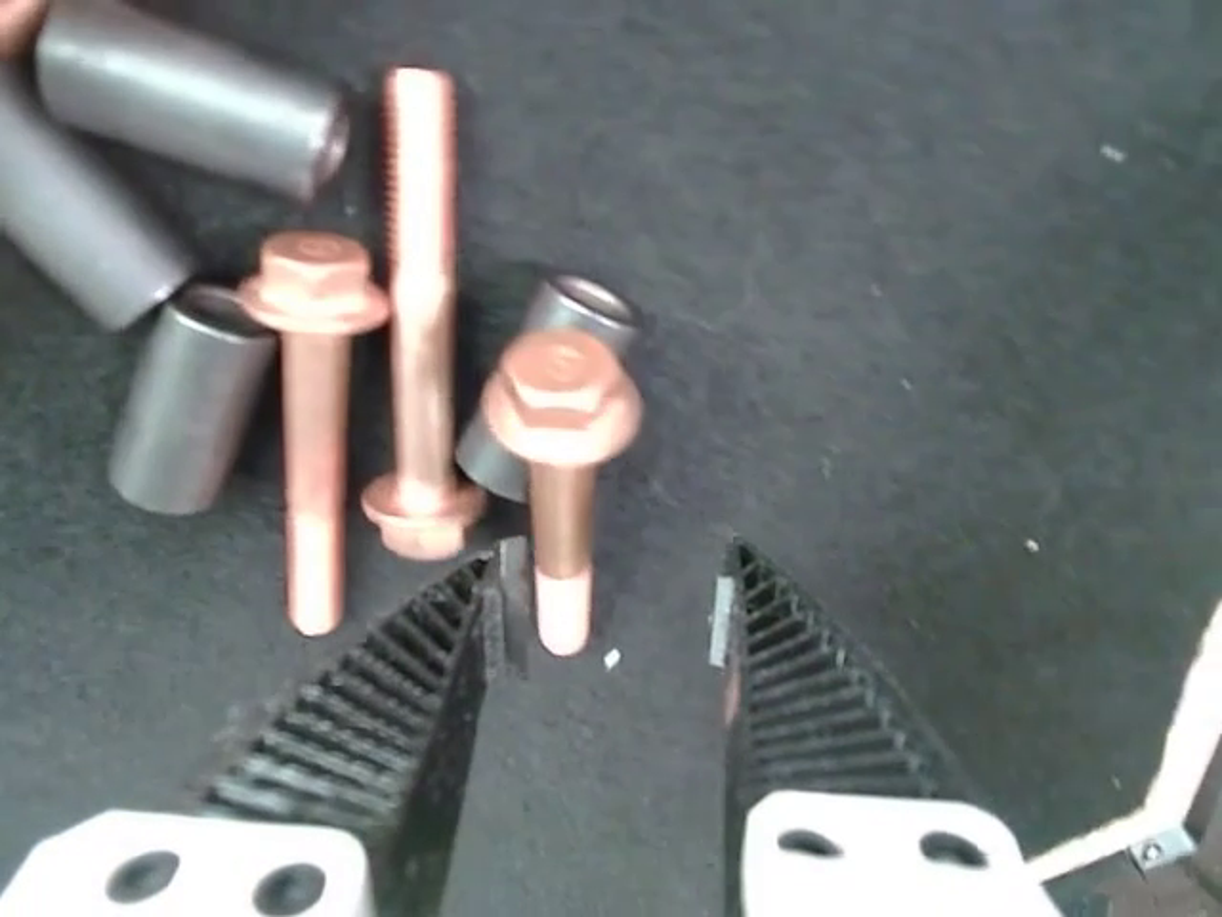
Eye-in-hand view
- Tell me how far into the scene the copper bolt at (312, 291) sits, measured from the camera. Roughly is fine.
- 12 centimetres from the camera.
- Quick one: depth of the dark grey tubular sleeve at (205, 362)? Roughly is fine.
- Depth: 13 centimetres.
